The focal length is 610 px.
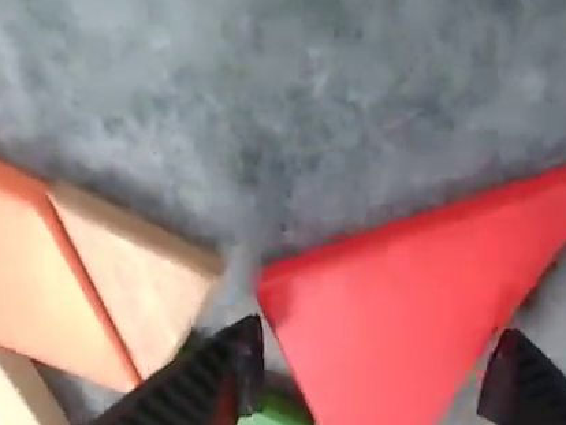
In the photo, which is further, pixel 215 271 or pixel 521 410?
pixel 215 271

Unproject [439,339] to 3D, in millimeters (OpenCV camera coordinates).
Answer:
(32, 26, 125)

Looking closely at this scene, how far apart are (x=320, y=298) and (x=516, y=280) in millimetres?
39

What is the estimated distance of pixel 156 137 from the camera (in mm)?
119

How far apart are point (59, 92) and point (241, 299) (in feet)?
0.178

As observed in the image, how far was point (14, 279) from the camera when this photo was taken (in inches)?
4.93

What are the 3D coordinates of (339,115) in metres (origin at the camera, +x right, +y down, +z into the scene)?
(0.010, -0.018, 0.114)

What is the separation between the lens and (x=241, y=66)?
0.367ft

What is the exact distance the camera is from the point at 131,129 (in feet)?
0.389

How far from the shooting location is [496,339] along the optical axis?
12.8cm

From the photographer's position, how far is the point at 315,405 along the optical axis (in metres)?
0.133

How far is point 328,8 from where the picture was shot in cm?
10.6

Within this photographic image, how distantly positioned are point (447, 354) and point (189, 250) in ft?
0.190

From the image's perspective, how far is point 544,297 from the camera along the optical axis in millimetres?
125

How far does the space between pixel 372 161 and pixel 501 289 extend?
36 millimetres

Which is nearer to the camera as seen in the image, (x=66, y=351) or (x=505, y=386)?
(x=505, y=386)
